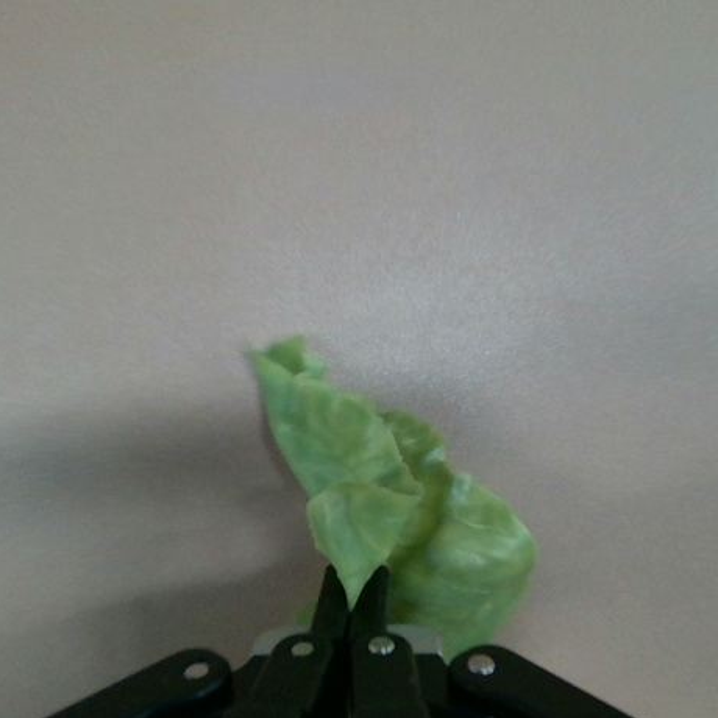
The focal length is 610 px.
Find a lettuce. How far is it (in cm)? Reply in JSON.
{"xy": [390, 506], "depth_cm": 14.4}
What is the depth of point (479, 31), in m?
0.190
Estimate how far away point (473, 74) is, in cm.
18.9
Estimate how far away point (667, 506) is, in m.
0.193
